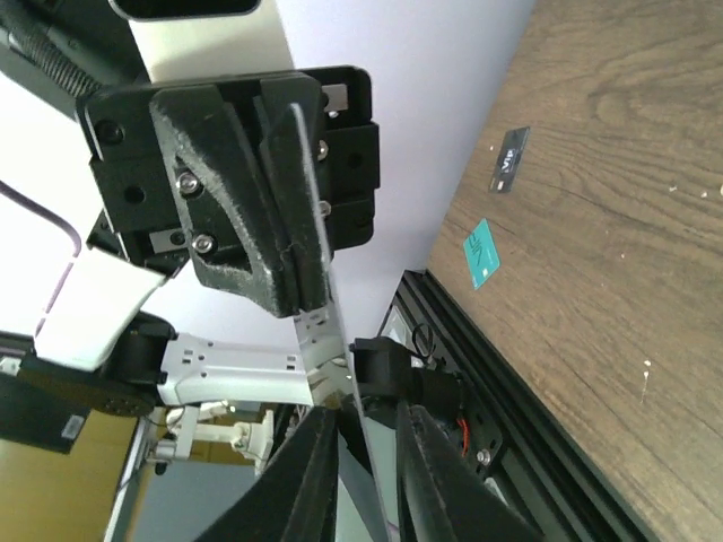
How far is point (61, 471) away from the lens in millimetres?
727

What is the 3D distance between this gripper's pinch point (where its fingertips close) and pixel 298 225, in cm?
4.7

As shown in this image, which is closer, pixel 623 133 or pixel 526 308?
pixel 623 133

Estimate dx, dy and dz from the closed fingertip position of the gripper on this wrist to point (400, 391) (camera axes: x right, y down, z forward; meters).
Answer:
(0.042, 0.092, 0.366)

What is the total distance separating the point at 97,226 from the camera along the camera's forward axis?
0.901 ft

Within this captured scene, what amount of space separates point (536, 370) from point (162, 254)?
1.229ft

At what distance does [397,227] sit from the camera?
76.6cm

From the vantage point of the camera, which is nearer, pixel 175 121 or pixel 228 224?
pixel 175 121

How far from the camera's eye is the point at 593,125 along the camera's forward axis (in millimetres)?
438

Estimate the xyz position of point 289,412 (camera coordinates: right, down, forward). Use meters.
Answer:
(-0.218, 0.445, 1.382)

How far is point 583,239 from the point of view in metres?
0.415

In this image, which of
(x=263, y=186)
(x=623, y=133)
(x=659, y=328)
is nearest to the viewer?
(x=263, y=186)

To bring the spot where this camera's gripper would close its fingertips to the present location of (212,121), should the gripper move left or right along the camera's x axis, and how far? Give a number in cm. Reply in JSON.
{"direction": "left", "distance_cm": 4.1}

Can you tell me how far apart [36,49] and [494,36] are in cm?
65.1

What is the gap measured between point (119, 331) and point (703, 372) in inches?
17.10

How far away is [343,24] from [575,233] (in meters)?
0.444

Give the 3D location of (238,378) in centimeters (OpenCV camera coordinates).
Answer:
(-11.9, 10.7, 43.6)

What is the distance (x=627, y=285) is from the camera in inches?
14.09

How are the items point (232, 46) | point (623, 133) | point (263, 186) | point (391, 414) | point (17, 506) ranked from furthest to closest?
point (17, 506)
point (391, 414)
point (623, 133)
point (232, 46)
point (263, 186)

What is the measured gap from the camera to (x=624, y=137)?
399 millimetres

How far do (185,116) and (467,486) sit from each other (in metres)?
0.112

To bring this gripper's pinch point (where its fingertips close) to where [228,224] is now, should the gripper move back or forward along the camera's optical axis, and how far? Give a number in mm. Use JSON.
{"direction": "forward", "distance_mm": 50}

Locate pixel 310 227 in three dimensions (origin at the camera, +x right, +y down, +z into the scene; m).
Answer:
(-0.011, -0.010, 0.099)

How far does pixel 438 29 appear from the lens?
0.653m

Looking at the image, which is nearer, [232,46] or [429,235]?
[232,46]

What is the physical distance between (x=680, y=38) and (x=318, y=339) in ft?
1.428

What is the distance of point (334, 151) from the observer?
17.6cm
